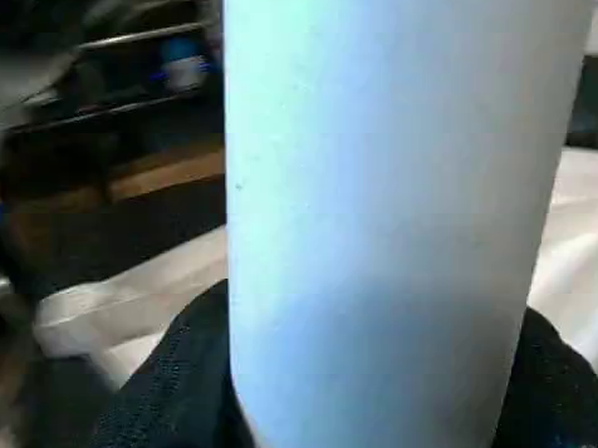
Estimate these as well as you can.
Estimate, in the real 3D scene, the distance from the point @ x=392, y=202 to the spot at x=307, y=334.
Approximately 2.0 centimetres.

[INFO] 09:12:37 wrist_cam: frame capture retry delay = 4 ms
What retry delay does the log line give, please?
4 ms

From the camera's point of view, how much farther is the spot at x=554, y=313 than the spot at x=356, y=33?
Approximately 27.7 centimetres.

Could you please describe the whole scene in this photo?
A large, smooth, pale cylindrical object fills the middle of the view, with dark shapes on both sides of its lower part. Behind it, the background is blurry, with white material that looks like cloth or sheeting and a dark area on the left. A small blue and white item can be seen in the upper left.

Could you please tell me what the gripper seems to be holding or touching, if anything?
It seems to be holding a smooth, pale cylindrical object between its dark fingers.

